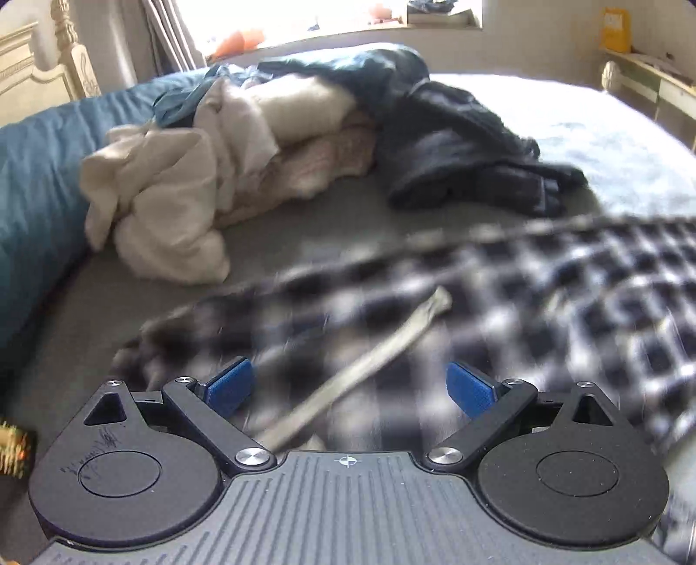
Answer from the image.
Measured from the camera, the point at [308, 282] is 28.2 cm away.
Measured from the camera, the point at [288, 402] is 21.2 cm away.
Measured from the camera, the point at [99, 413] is 6.8 cm away.
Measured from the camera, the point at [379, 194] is 36.3 cm away.
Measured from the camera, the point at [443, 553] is 3.5 cm away.
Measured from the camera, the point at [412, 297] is 26.2 cm away.
